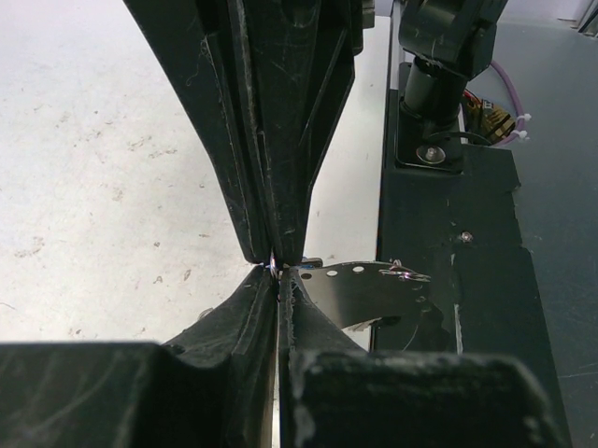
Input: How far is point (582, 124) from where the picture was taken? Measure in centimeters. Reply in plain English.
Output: About 48.2 centimeters.
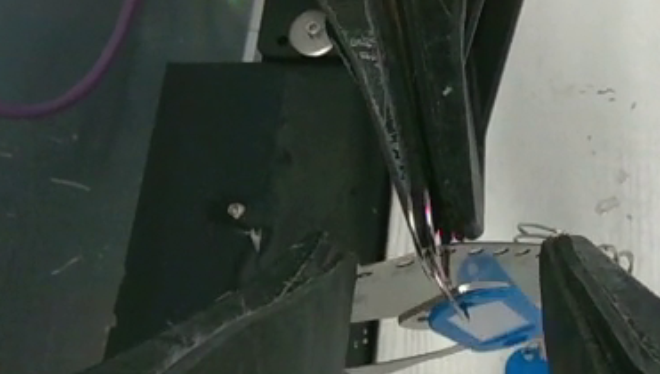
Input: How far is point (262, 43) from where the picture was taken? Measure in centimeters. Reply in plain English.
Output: About 44.7 centimeters.
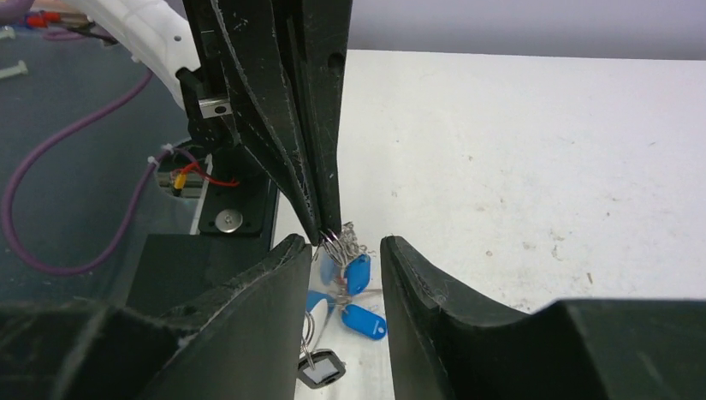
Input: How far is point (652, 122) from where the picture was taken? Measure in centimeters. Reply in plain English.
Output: About 54.3 centimeters.
